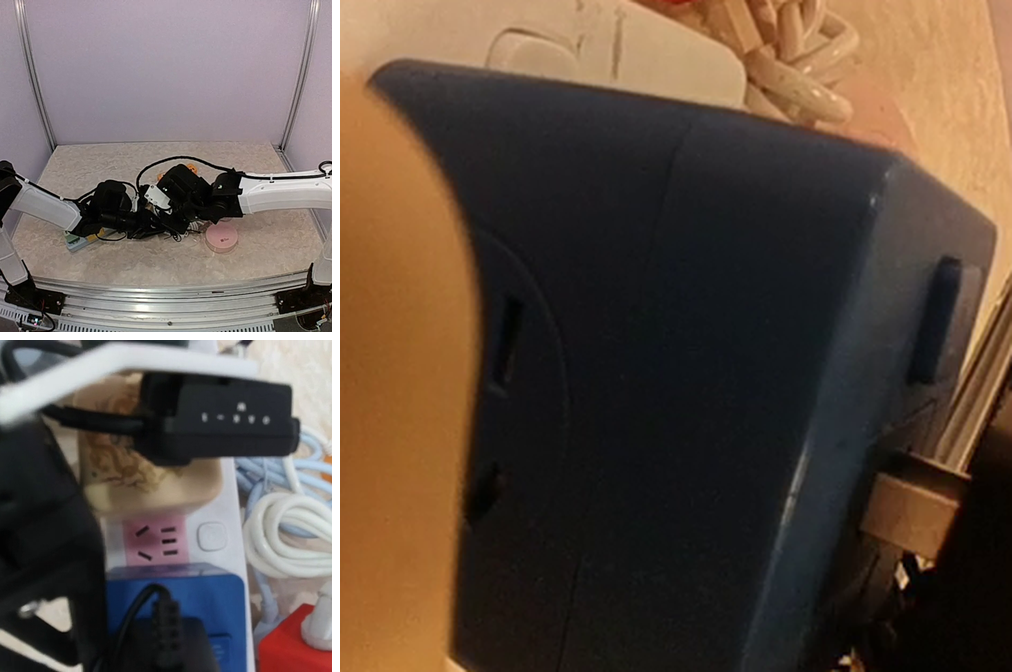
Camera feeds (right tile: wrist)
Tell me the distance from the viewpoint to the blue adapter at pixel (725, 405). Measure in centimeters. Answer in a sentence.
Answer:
The blue adapter at pixel (725, 405) lies at roughly 5.3 cm from the camera.
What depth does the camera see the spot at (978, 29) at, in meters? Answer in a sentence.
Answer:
The spot at (978, 29) lies at roughly 0.481 m from the camera.
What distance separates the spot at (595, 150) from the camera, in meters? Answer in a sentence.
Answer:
From the lens, the spot at (595, 150) is about 0.058 m away.
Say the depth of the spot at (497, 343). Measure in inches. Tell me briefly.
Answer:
The spot at (497, 343) sits 2.5 in from the camera.
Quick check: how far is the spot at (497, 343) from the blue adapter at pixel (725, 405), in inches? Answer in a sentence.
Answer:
Measured point to point, the spot at (497, 343) and the blue adapter at pixel (725, 405) are 0.8 in apart.
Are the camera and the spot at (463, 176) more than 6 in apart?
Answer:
no
